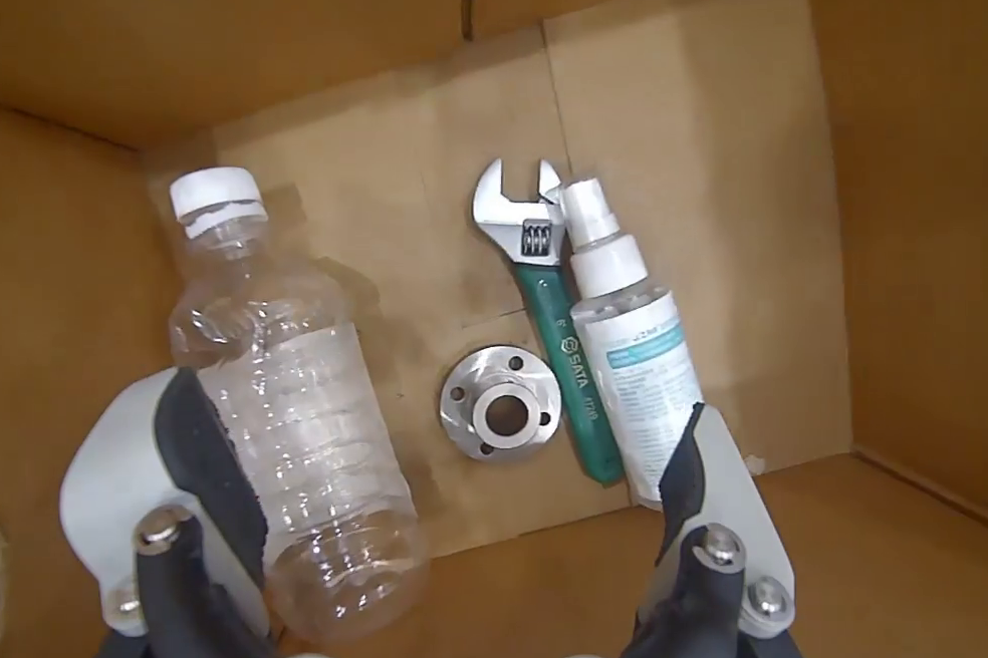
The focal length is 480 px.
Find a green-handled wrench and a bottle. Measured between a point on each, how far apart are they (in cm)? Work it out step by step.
Green-handled wrench: at (528, 231), depth ~ 20.1 cm
Bottle: at (264, 330), depth ~ 16.6 cm
Offset across the image ~ 10.7 cm
Depth offset = 20.1 - 16.6 = 3.5 cm
Straight-line distance = sqrt(offset across the image**2 + depth offset**2) = sqrt(10.7**2 + 3.5**2) = 11.3 cm
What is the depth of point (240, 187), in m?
0.17
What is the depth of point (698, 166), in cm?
20.2
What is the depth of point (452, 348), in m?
0.22
